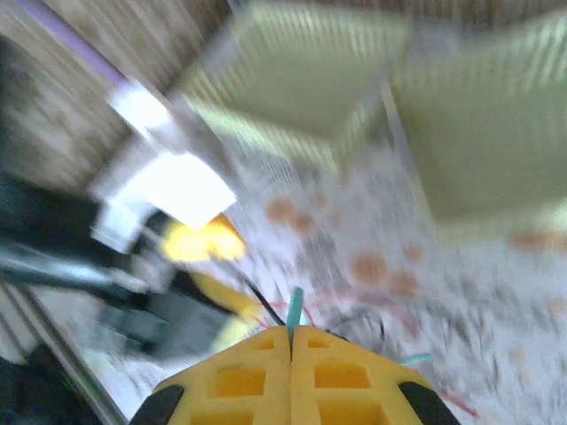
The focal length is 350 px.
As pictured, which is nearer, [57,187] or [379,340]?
[379,340]

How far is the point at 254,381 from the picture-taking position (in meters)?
0.07

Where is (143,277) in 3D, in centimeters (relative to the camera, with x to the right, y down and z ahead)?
(-7.7, 3.5, 18.7)

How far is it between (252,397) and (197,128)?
0.15 meters

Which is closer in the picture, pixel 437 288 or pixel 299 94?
pixel 437 288

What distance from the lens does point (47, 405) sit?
0.41 m

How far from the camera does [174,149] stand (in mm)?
167

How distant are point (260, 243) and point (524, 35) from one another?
392 mm

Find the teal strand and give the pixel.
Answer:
[295, 305]

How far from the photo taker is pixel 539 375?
310 millimetres

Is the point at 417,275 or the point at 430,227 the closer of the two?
the point at 430,227

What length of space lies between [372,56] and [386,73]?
0.12m

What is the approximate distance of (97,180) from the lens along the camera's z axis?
0.64 m

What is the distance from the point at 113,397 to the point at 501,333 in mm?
454

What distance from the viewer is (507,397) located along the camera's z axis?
12.23 inches

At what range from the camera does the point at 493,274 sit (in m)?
0.36

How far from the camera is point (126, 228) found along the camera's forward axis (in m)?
0.19

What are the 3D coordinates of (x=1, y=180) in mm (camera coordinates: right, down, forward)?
(-125, -14, 150)
